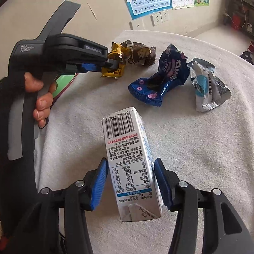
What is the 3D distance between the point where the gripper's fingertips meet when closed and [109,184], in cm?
5.4

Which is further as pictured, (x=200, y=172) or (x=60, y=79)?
(x=60, y=79)

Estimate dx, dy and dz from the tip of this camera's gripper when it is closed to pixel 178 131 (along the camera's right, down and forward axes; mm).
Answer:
(65, -36, 25)

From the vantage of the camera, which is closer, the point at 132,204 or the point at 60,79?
the point at 132,204

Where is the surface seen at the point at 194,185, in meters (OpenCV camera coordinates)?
(0.084, 0.073, 0.121)

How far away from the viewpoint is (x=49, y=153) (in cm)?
20.0

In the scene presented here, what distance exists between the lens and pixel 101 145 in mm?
177

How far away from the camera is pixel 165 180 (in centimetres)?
8.1

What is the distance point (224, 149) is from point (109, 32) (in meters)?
0.673

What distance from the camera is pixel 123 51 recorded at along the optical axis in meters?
0.202

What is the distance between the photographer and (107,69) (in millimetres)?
210

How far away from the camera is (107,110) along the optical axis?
0.199 meters

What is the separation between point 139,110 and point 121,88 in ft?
0.197

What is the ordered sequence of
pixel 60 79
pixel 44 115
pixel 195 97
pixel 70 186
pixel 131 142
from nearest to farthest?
pixel 70 186 → pixel 131 142 → pixel 44 115 → pixel 195 97 → pixel 60 79

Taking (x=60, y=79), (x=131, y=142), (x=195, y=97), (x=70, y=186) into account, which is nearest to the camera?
(x=70, y=186)

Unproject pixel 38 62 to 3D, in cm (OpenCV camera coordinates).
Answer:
(-9.2, -6.9, 8.7)

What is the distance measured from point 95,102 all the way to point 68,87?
0.353ft

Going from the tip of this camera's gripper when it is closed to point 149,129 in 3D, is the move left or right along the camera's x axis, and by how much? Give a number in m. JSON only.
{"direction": "right", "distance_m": 0.026}

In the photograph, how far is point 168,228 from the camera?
0.352 feet

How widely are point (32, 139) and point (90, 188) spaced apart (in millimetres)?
108

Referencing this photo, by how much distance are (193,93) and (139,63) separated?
0.110 metres

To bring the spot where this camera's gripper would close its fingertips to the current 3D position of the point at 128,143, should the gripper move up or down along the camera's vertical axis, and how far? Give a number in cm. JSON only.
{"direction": "up", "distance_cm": 2.7}

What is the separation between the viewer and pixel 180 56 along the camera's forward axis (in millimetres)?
148

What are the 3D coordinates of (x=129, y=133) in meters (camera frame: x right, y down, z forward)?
(0.002, 0.006, 0.113)

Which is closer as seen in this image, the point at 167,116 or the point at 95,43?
the point at 95,43

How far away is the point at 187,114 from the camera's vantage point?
0.518ft

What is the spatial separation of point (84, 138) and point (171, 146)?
13.6 cm
